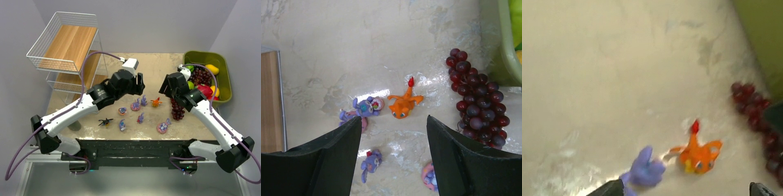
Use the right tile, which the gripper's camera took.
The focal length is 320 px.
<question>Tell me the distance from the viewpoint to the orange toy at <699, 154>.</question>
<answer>Relative to the camera, the orange toy at <699, 154> sits at a depth of 40.9 centimeters.</answer>
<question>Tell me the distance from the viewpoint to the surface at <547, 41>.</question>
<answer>Relative to the camera, the surface at <547, 41> sits at a depth of 50.4 centimeters.</answer>
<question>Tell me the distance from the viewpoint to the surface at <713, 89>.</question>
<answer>Relative to the camera, the surface at <713, 89> sits at a depth of 52.2 centimeters.</answer>
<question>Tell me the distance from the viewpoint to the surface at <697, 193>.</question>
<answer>Relative to the camera, the surface at <697, 193> sits at a depth of 45.0 centimeters.</answer>
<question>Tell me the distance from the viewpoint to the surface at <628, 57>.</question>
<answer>Relative to the camera, the surface at <628, 57> sits at a depth of 51.7 centimeters.</answer>
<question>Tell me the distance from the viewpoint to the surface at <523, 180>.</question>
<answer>Relative to the camera, the surface at <523, 180> sits at a depth of 42.3 centimeters.</answer>
